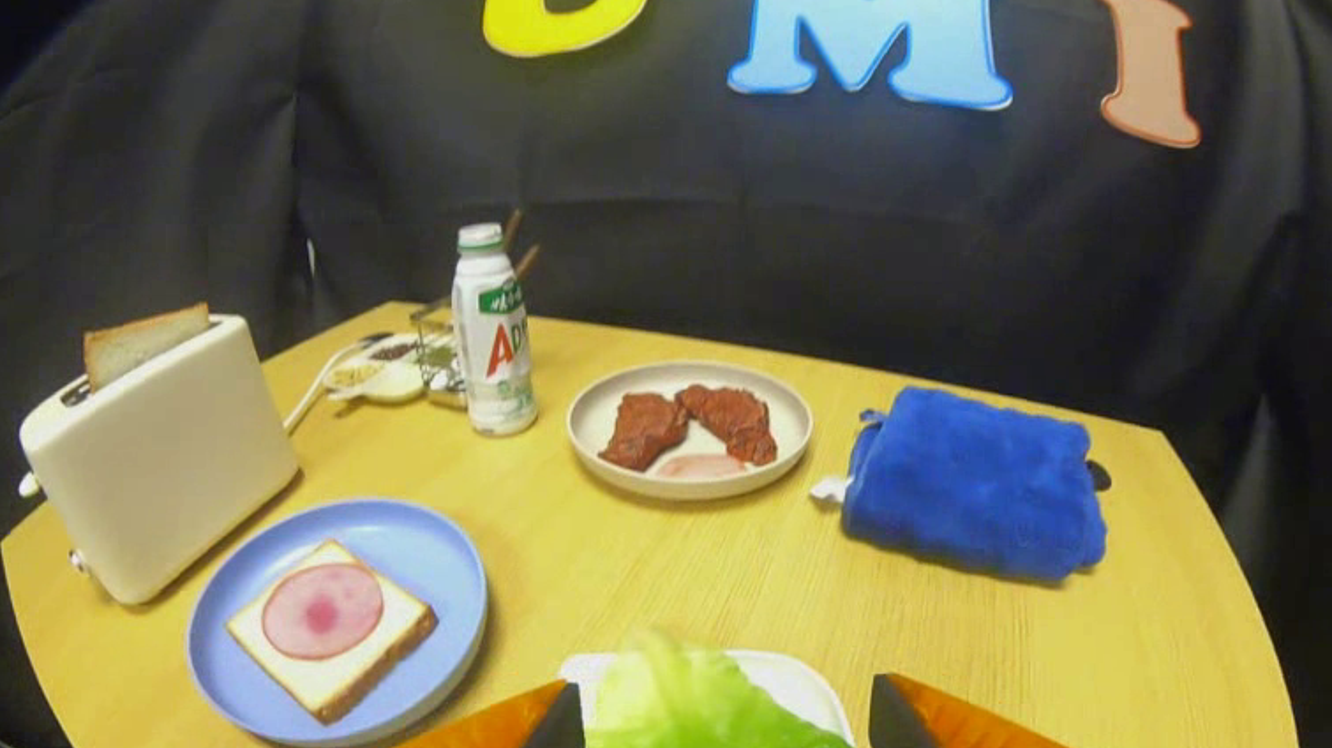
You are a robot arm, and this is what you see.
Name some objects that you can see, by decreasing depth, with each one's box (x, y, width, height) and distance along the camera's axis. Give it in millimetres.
- white plate: [568, 362, 245, 139]; 520 mm
- brown fried chicken: [676, 385, 102, 81]; 517 mm
- brown fried chicken: [600, 392, 88, 79]; 492 mm
- white bottle: [452, 224, 86, 212]; 434 mm
- blue towel: [842, 386, 264, 196]; 375 mm
- blue plate: [187, 499, 302, 249]; 341 mm
- pink ham slice: [261, 563, 122, 97]; 259 mm
- white bread slice: [226, 540, 212, 183]; 219 mm

